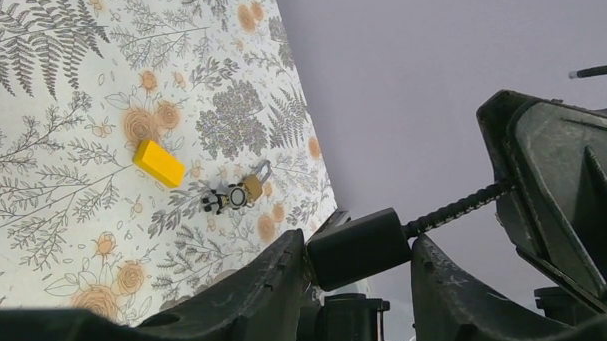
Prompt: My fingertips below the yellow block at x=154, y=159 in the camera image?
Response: yes

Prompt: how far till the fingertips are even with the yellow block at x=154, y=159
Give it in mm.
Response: 202

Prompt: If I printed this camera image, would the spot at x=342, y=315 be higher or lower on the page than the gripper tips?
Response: lower

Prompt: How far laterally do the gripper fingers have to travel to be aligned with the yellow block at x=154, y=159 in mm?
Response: left 197

